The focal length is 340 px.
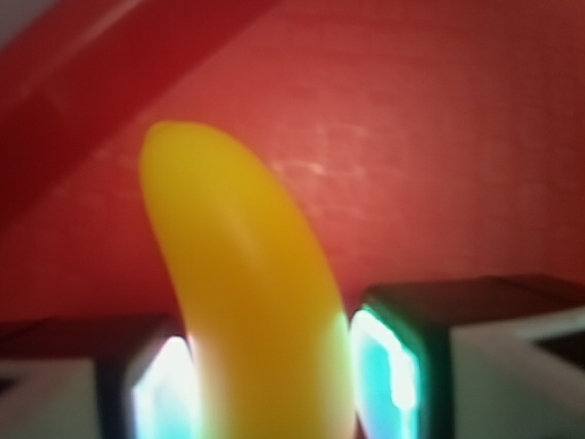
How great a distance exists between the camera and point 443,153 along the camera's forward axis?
0.083 m

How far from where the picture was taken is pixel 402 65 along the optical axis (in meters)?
0.083

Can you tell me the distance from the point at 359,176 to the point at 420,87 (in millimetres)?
27

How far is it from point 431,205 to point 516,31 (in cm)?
5.3

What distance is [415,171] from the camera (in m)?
0.082

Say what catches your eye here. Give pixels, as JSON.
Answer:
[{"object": "banana", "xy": [252, 303]}]

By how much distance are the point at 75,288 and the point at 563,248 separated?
0.119 metres

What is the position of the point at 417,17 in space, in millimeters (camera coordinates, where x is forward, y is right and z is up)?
(83, 32, 51)

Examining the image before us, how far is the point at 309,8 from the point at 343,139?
3.4 cm

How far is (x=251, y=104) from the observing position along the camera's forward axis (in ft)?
0.259

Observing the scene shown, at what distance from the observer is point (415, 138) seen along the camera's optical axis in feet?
0.270

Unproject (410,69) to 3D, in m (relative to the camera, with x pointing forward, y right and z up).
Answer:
(0.083, 0.029, 0.037)

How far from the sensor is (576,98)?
8.6cm

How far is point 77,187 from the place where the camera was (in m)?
0.075

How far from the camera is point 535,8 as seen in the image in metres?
0.086
